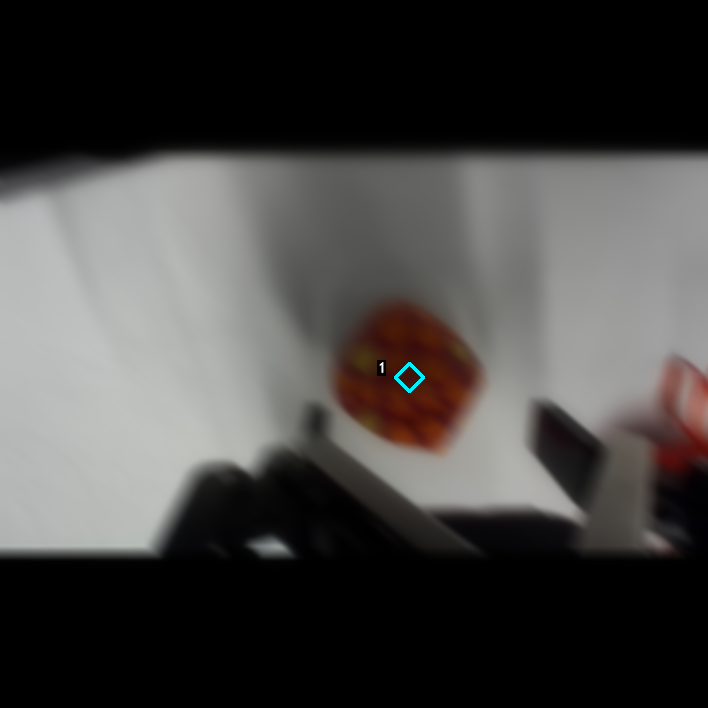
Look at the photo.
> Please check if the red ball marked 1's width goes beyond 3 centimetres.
yes
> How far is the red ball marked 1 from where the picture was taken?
15.7 centimetres
